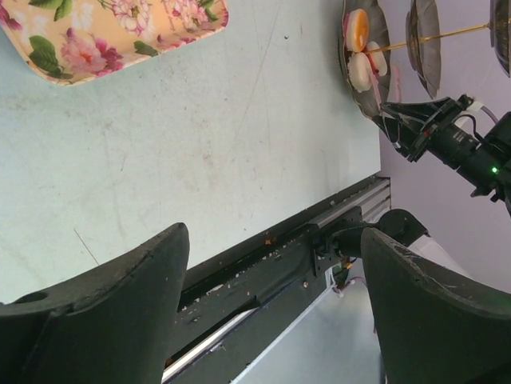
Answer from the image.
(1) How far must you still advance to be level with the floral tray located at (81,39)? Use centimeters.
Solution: 16.9 centimeters.
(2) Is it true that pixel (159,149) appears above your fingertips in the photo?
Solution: Yes.
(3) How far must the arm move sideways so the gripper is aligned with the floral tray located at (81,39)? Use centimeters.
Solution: Left: 14.5 centimeters.
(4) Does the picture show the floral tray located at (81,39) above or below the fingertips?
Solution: Above.
